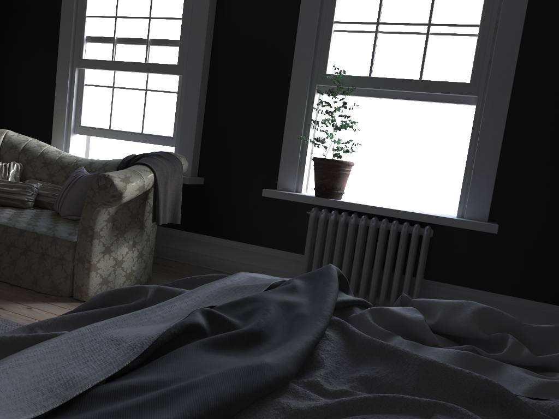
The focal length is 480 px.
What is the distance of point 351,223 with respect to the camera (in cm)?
404

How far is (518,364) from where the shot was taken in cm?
133

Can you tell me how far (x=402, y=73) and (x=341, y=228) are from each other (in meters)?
1.41

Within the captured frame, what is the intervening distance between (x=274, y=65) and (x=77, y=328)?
145 inches

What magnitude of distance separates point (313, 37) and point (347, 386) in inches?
147

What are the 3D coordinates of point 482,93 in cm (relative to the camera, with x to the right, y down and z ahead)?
(163, -101, 387)

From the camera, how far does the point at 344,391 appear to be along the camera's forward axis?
1124 mm

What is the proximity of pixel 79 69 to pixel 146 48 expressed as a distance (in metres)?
0.91

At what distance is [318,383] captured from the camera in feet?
3.73

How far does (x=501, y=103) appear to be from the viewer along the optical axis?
3.80m

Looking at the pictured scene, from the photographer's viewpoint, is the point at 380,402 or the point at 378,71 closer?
the point at 380,402

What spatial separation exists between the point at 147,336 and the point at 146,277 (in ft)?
10.0

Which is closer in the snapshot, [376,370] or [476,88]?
[376,370]

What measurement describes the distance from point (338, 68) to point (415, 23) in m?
0.73

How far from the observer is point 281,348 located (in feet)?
3.85

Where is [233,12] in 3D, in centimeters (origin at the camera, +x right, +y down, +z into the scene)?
(-44, -202, 472)

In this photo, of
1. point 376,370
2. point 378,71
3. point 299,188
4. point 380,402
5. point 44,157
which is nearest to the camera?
point 380,402

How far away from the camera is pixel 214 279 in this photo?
192 cm

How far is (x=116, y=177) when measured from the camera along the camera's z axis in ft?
10.9

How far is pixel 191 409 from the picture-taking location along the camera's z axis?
838 mm

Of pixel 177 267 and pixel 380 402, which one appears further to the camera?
pixel 177 267

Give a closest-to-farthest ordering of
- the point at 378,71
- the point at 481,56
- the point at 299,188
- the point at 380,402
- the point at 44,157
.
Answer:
the point at 380,402 → the point at 481,56 → the point at 378,71 → the point at 299,188 → the point at 44,157

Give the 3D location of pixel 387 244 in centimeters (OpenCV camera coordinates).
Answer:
(97, 23, 433)
